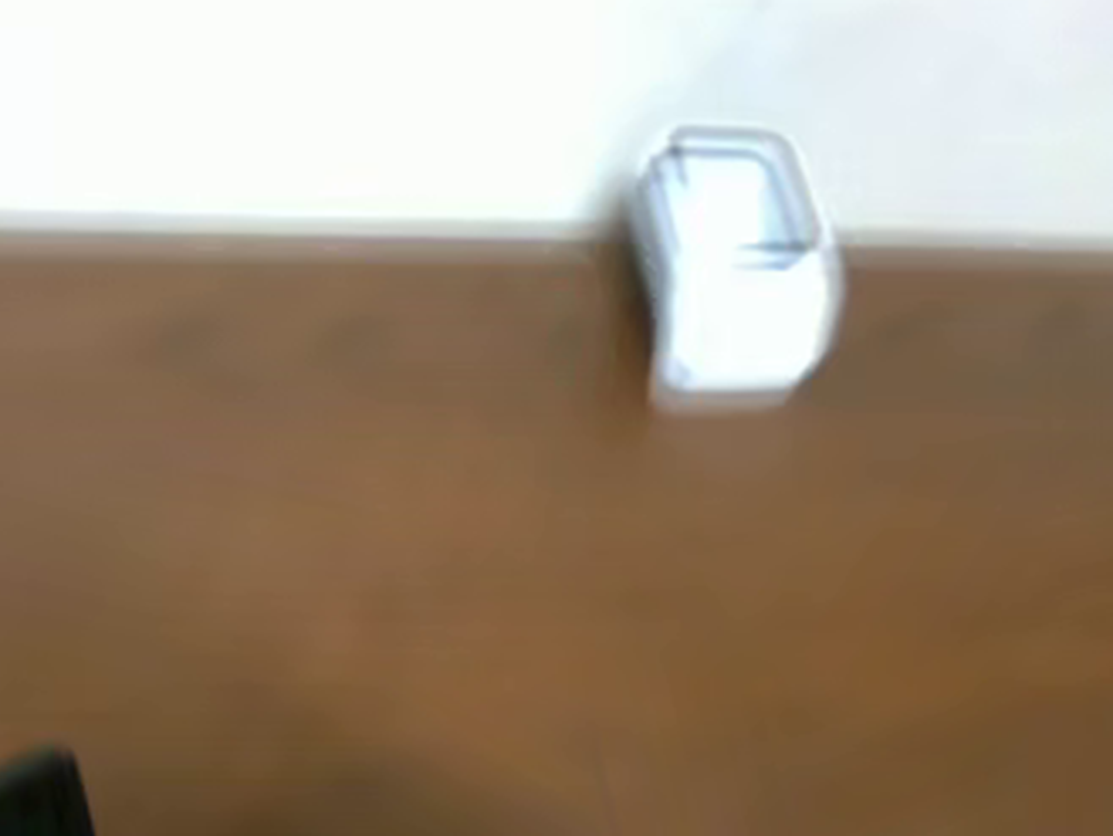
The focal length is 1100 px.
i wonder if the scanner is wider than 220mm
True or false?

False.

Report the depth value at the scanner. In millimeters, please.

537

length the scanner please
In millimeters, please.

150

